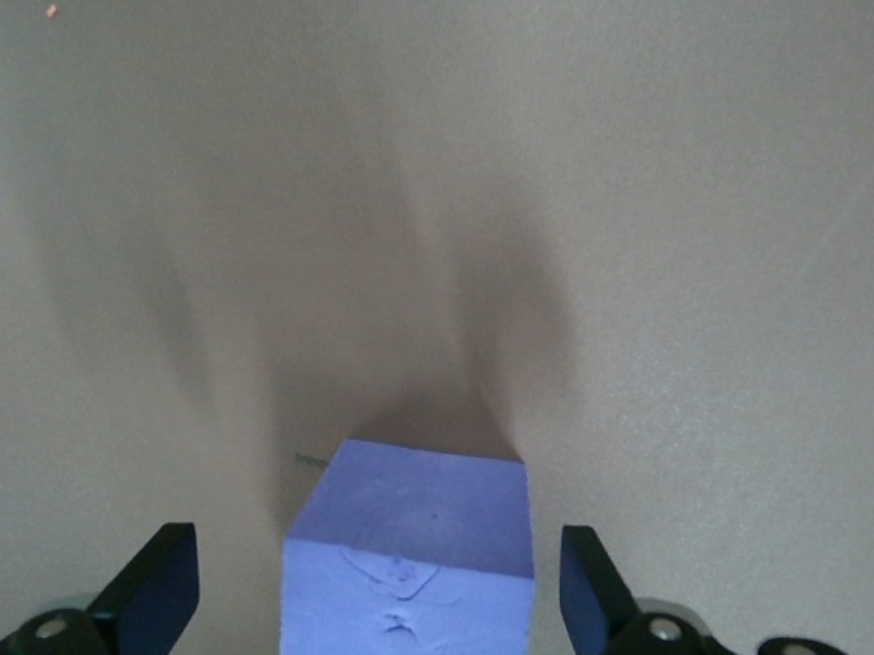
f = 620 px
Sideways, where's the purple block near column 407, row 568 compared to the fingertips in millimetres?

8 mm to the right.

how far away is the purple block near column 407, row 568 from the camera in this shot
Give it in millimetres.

143 mm.

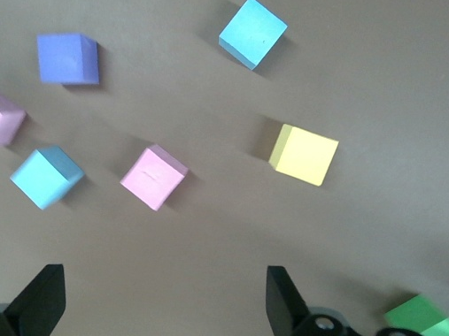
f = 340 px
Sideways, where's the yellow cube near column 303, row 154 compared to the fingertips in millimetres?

157 mm to the right.

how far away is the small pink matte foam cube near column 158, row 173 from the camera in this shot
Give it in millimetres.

459 mm.

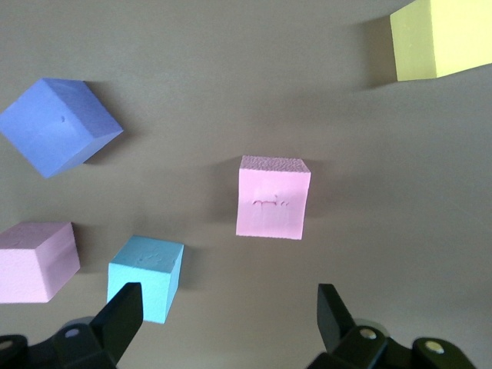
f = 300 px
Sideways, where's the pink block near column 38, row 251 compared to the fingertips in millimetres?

189 mm to the left.

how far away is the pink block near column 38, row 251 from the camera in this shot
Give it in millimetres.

280 mm.

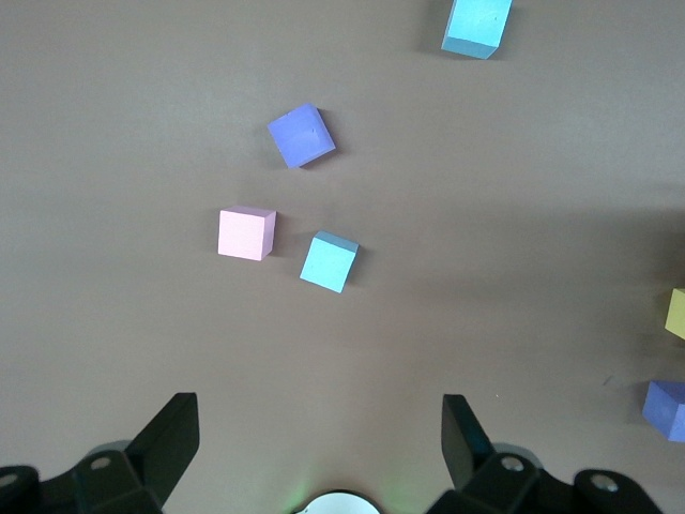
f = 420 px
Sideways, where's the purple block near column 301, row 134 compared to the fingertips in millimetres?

46 mm to the left.

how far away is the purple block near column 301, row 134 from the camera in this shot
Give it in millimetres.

515 mm.

